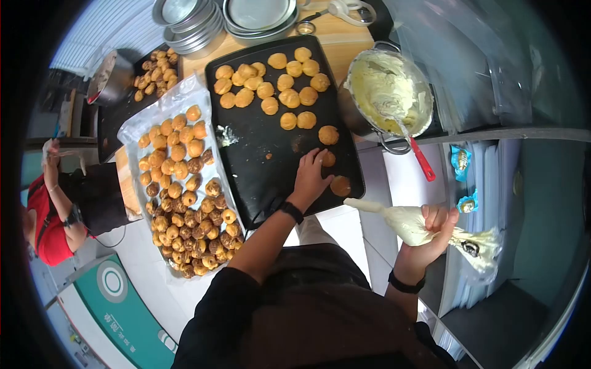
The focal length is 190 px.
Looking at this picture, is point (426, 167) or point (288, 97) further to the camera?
point (288, 97)

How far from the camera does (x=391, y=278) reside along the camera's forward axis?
1.056 ft

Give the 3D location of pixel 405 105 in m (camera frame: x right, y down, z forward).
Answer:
(0.278, -0.258, 0.461)

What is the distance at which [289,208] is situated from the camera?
1.456 ft

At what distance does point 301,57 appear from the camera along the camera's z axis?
0.495m

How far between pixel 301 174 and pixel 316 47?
18.25 inches

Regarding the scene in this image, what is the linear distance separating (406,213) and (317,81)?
0.470m

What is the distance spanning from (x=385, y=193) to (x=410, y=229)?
1.885 ft

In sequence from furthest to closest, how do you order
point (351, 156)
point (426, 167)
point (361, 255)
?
point (361, 255), point (351, 156), point (426, 167)

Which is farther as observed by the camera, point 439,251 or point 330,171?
point 330,171

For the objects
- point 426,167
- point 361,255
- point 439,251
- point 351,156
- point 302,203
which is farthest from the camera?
point 361,255

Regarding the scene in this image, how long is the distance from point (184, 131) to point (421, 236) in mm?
692

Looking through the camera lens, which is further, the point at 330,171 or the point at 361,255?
the point at 361,255

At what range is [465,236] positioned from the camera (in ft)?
0.791

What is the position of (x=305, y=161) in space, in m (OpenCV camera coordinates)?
(-0.013, -0.085, 0.507)

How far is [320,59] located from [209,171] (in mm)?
531

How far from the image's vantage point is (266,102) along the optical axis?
1.687 feet

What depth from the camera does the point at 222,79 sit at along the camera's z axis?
0.484 m

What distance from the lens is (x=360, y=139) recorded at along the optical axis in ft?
1.927

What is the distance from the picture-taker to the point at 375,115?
494 mm

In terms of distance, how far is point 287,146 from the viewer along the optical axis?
0.575m

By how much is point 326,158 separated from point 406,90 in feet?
1.063

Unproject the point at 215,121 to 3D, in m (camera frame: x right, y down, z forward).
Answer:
(-0.315, -0.237, 0.540)
